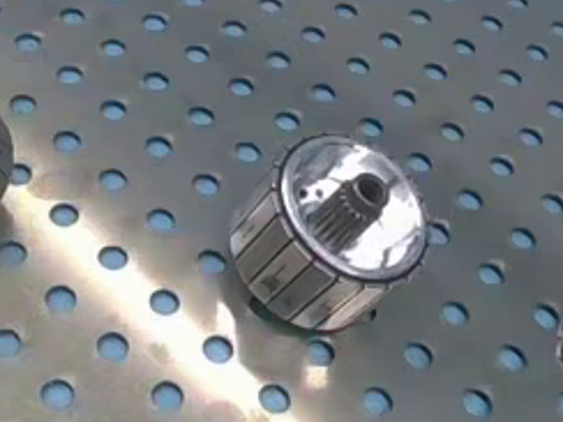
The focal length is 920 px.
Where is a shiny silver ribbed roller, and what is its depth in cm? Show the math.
Location: (333, 229)
Endpoints: (259, 302), (394, 166)
Size in the image = √((394 − 259)² + (302 − 166)²) = 192 px
True size ≈ 4.4 cm
Distance from the camera = focal length × true size / size in the image = 920 × 4.4 / 192 = 21.1 cm
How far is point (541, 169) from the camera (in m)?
0.25
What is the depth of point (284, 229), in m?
0.20
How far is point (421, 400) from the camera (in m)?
0.21
